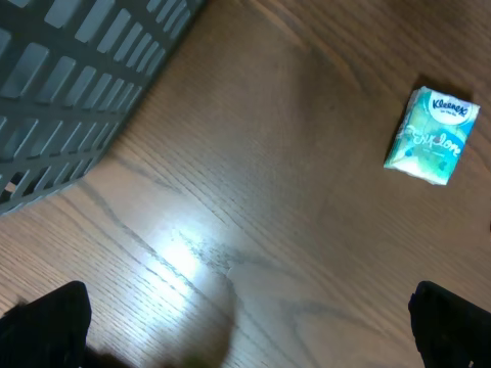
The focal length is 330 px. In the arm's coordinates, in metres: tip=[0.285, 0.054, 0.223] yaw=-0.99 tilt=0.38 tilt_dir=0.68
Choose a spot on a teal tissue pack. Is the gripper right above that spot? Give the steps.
Teal tissue pack: pixel (441, 116)
Going straight down, the gripper lands at: (255, 200)
Error right in the image: about 0.158 m
Error up in the image: about 0.080 m
Image right, in the arm's axes = (cos(yaw), sin(yaw)) = (cos(-0.99), sin(-0.99)) = (0.549, -0.836)
Image up, in the arm's axes = (-sin(yaw), cos(yaw)) = (0.836, 0.549)
Move = error right * image right + error up * image up = 0.158 * (0.549, -0.836) + 0.080 * (0.836, 0.549) = (0.154, -0.088) m
Goal = tip + move = (0.285, 0.054) + (0.154, -0.088) = (0.439, -0.034) m
Distance to move = sqrt(0.154^2 + (-0.088)^2) = 0.177 m
Lined up (within 0.02 m)? 0.177 >= 0.02, so no
